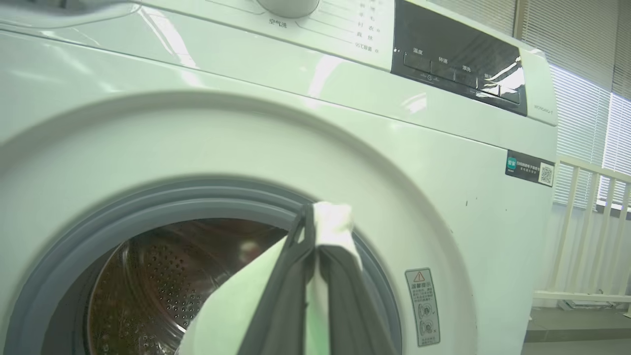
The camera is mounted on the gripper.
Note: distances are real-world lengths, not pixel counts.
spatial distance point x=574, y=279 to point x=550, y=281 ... 0.14 meters
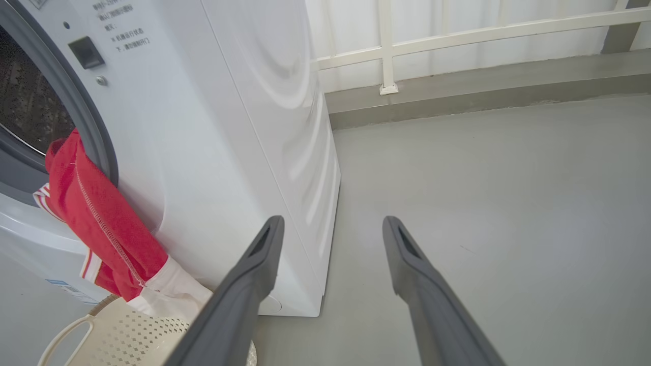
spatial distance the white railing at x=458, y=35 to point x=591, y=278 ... 0.78 meters
